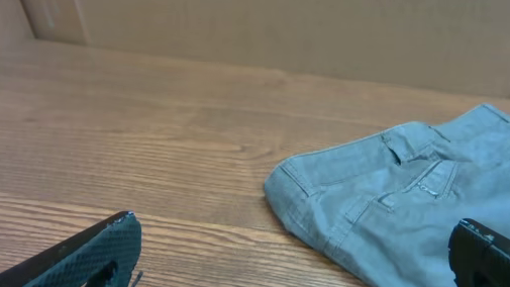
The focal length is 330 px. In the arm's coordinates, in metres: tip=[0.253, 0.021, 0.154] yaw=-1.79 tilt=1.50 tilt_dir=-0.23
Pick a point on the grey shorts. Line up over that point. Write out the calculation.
Grey shorts: at (363, 181)
Spot straight below the gripper: below the picture
Error right in the picture ≈ 0.087 m
Error up in the picture ≈ 0.199 m
Picture right, in the arm's axes = (cos(yaw), sin(yaw)) = (cos(-1.79), sin(-1.79)) = (-0.217, -0.976)
Picture up, in the arm's axes = (-sin(yaw), cos(yaw)) = (0.976, -0.217)
Move = error right * picture right + error up * picture up = 0.087 * (-0.217, -0.976) + 0.199 * (0.976, -0.217) = (0.175, -0.128) m
New position = tip + move = (0.253, 0.021) + (0.175, -0.128) = (0.428, -0.107) m
Length of the move = sqrt(0.175^2 + (-0.128)^2) = 0.217 m
Lined up already (within 0.02 m)? 0.217 >= 0.02, so no
